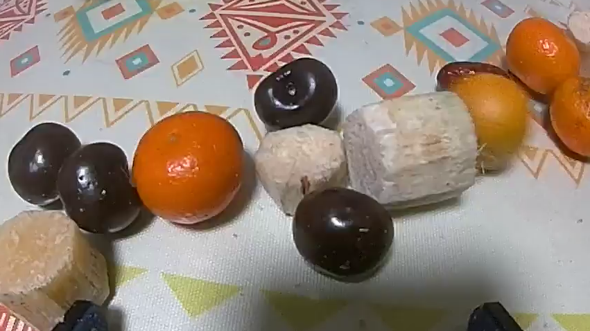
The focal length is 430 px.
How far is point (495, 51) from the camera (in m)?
0.19
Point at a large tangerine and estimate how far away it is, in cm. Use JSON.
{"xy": [189, 167], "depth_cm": 11.5}
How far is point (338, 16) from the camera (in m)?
0.20
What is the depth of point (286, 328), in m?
0.11
